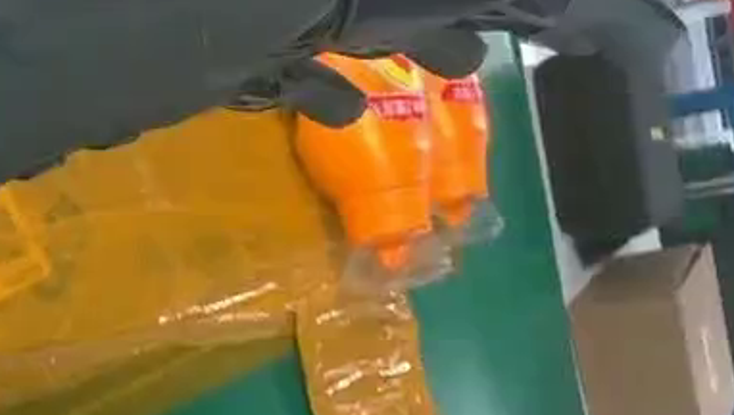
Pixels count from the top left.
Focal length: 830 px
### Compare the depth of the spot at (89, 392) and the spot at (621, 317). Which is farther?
The spot at (621, 317).

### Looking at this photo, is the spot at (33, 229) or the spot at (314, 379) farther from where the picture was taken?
The spot at (314, 379).

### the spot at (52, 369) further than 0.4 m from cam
No.

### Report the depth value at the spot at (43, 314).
About 0.326 m.

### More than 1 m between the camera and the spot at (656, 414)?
No.

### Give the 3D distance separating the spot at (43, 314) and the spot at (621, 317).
About 0.616 m.

